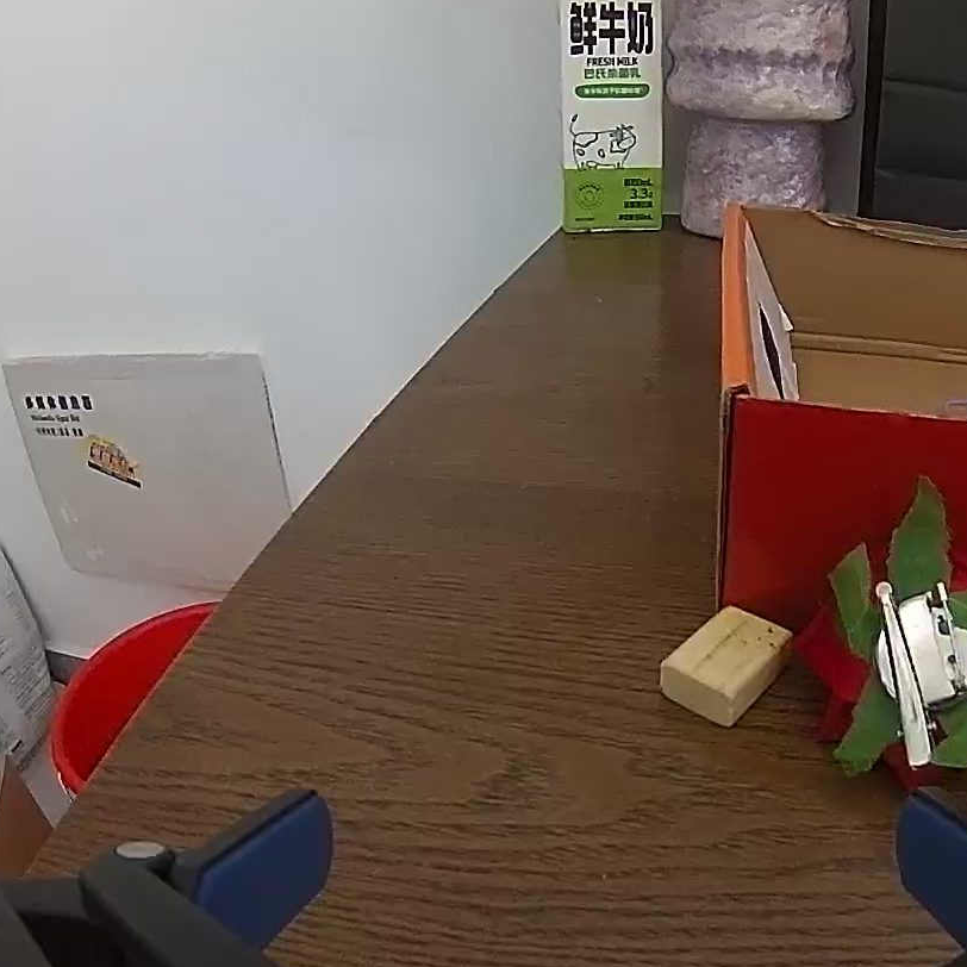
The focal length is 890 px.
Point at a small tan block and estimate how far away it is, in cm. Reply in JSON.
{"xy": [727, 665], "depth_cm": 22.3}
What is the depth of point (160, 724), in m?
0.222
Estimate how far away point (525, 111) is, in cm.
67.4
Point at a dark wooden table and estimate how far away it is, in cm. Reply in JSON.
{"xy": [506, 543], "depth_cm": 29.1}
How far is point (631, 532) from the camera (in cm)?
29.6
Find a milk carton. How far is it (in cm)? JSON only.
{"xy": [610, 82], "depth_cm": 56.2}
